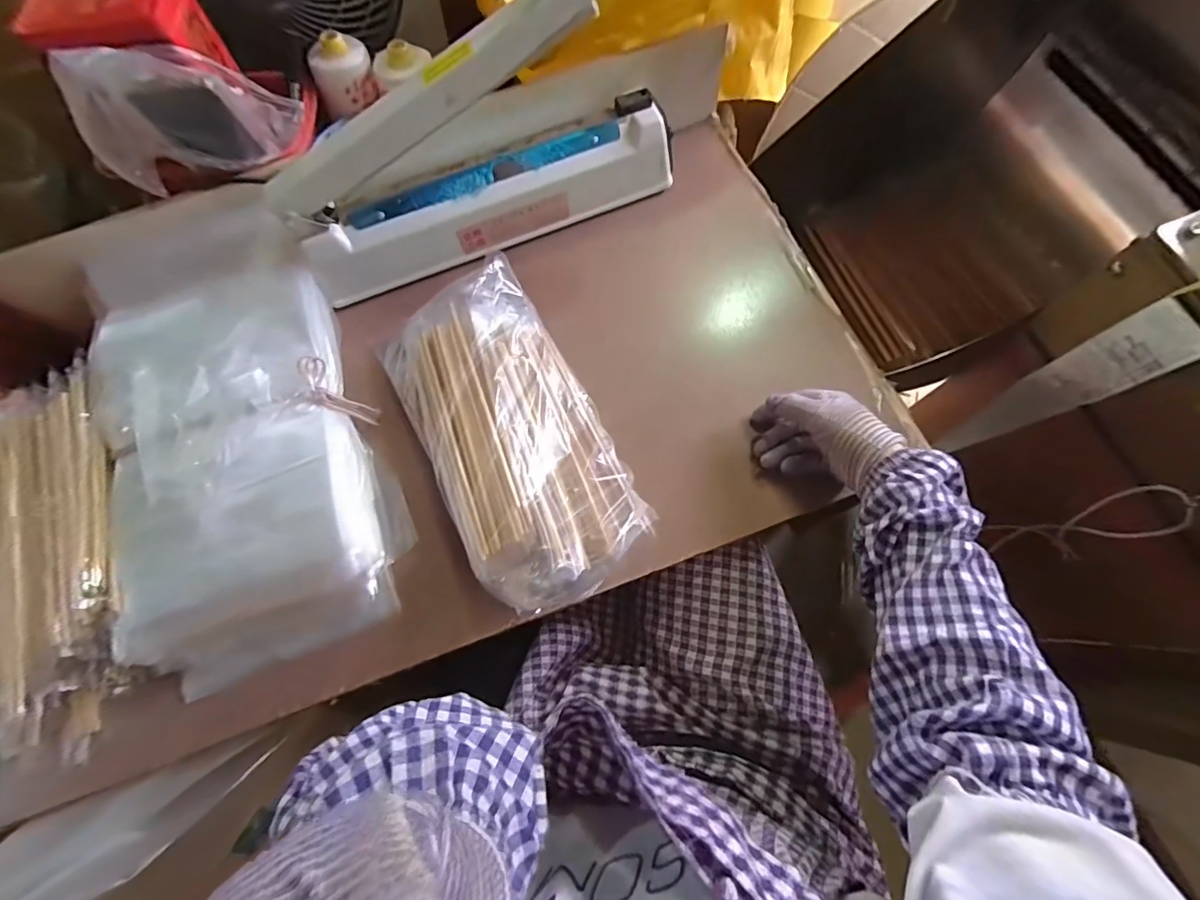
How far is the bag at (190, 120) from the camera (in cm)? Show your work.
Edge pixels: (47, 52), (277, 161)
True size ≈ 24.4 cm
Apparent size = √((277 - 47)² + (161 - 52)²) = 255 px
Focal length ≈ 510 px
Depth = focal length × true size / apparent size = 510 × 24.4 / 255 = 48.8 cm
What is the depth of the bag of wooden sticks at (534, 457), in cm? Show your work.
Edge pixels: (431, 300), (592, 595)
True size ≈ 31.1 cm
Apparent size = √((592 - 431)² + (595 - 300)²) = 336 px
Depth = focal length × true size / apparent size = 510 × 31.1 / 336 = 47.2 cm
